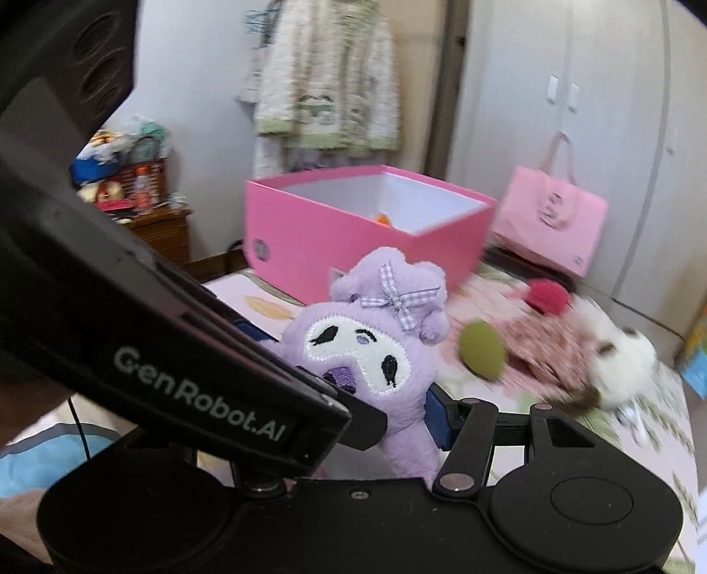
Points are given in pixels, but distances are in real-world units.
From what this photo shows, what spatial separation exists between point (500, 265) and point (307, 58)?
2.945ft

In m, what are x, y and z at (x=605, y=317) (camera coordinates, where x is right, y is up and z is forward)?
(0.299, -0.005, 0.316)

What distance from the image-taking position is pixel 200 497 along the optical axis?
4.9 centimetres

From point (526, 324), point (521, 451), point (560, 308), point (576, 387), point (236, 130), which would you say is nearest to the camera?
point (521, 451)

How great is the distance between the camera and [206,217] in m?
1.48

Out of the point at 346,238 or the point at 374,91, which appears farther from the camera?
the point at 374,91

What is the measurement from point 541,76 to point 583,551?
46.93 inches

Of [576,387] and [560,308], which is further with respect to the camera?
[560,308]

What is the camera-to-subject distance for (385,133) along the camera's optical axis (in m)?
1.11

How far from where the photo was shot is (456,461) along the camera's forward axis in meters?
0.07

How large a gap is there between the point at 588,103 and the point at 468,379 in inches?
40.36

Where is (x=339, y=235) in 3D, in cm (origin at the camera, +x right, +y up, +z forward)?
(-1.6, 6.6, 27.4)

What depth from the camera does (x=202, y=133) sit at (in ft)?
4.08

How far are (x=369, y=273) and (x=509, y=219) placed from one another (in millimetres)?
903

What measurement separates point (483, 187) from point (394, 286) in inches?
41.57

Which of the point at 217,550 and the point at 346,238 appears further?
the point at 346,238

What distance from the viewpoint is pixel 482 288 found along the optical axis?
0.43 meters

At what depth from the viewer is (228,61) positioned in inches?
43.59

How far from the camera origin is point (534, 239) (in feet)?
2.80

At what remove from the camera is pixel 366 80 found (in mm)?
1004

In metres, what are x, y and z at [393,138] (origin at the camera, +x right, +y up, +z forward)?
(0.137, 0.664, 1.125)

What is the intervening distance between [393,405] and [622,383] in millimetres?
247

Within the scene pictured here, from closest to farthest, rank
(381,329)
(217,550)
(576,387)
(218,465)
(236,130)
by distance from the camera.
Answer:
(217,550)
(381,329)
(218,465)
(576,387)
(236,130)
